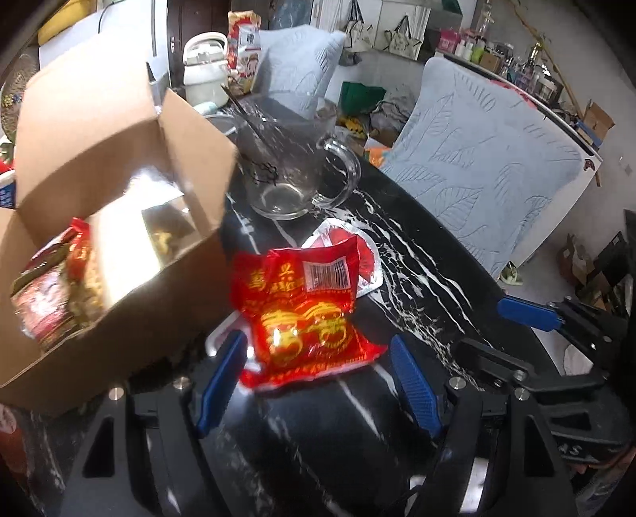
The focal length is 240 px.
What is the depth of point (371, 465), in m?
0.123
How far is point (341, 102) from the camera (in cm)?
176.8
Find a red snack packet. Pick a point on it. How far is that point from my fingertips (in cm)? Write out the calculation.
Where the fingertips would meet: pixel (316, 332), depth ≈ 13.1 cm
Red snack packet: pixel (297, 297), depth ≈ 15.6 cm
Ahead = object depth − fingertip depth = 15.6 − 13.1 = 2.5 cm
Right of the fingertips ≈ -1.3 cm
Down from the fingertips ≈ -1.7 cm
Total distance = √(ahead² + right² + down²) = √(2.5² + (-1.3)² + (-1.7)²) = 3.3 cm
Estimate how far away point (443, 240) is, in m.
0.252
